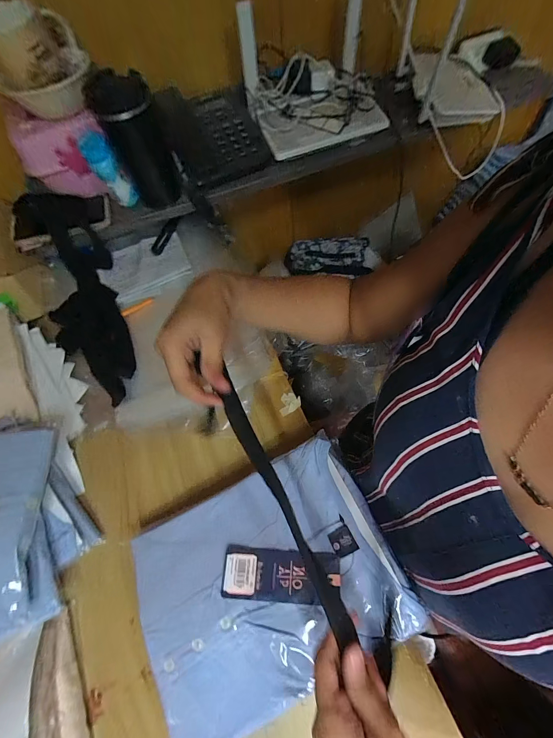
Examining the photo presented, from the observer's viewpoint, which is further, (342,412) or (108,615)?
(342,412)

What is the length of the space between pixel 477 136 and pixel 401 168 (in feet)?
0.657

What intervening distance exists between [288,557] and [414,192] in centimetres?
113.5

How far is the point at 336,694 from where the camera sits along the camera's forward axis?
173mm

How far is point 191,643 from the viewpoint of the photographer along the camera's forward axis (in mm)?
283

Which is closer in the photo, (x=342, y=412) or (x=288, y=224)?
(x=342, y=412)

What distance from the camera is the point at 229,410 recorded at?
26.0 centimetres

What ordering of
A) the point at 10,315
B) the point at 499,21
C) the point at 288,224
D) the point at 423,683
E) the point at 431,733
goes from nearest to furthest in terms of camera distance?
1. the point at 431,733
2. the point at 423,683
3. the point at 10,315
4. the point at 499,21
5. the point at 288,224

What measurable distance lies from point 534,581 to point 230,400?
22.9 centimetres

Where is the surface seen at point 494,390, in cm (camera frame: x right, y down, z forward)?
(13.2, 1.5, 17.9)

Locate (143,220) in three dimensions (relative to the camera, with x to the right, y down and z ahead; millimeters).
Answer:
(-238, -261, 619)

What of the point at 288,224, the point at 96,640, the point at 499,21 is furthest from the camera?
the point at 288,224

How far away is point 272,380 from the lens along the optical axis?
1.573 ft

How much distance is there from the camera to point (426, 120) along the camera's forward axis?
63.3 centimetres

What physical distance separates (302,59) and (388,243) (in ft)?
2.155

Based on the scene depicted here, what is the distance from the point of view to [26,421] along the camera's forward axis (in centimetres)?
45.5

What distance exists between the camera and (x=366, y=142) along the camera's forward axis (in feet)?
2.080

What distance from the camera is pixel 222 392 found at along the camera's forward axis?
0.262 metres

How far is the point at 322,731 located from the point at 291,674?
12.2 cm

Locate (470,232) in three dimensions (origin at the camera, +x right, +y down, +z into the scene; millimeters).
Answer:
(129, -87, 208)

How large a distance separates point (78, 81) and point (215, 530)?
61.6 centimetres

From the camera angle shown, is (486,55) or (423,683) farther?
(486,55)

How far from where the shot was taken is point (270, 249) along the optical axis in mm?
1078
